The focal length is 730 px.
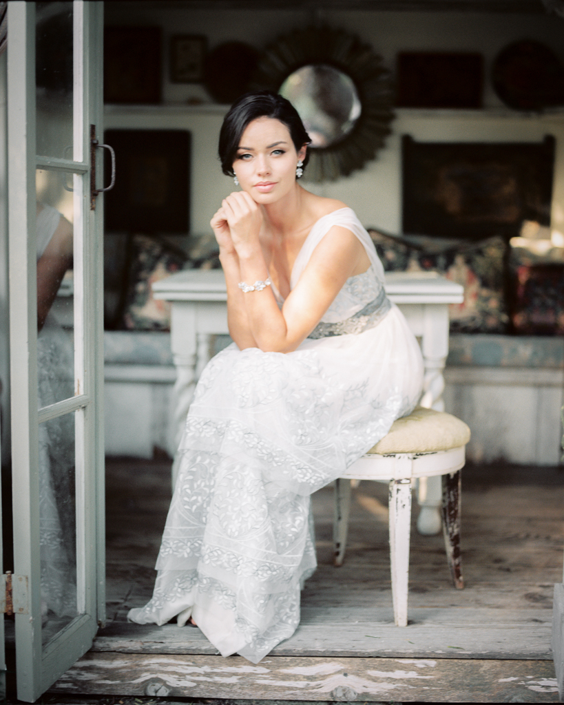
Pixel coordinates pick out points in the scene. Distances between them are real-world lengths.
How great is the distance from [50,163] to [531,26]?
3795mm

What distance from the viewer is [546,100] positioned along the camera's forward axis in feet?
14.6

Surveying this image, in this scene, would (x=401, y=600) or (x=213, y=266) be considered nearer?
(x=401, y=600)

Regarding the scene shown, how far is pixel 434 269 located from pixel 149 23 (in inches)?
91.1

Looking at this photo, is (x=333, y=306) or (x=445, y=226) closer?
(x=333, y=306)

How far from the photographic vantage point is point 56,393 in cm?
179

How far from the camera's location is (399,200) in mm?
4617

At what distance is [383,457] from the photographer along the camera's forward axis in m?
1.98

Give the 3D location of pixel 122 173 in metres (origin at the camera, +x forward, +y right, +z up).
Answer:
(4.59, -1.00, 1.12)

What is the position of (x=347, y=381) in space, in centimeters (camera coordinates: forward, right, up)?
(202, 18, -8)

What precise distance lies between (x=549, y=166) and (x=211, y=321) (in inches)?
110

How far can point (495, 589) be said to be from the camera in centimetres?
229

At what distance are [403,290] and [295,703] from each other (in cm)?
145

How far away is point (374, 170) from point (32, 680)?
145 inches

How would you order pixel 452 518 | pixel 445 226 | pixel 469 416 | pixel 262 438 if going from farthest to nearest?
pixel 445 226 > pixel 469 416 > pixel 452 518 > pixel 262 438

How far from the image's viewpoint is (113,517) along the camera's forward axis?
2967mm

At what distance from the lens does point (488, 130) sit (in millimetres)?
4523

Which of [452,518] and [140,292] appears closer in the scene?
[452,518]

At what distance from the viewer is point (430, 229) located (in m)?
4.55

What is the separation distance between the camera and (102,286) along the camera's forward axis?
1950mm

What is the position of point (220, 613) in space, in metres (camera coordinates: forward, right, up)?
(1.91, -0.16, -0.68)

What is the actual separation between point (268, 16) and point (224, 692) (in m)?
4.00

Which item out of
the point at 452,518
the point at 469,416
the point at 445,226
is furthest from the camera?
the point at 445,226
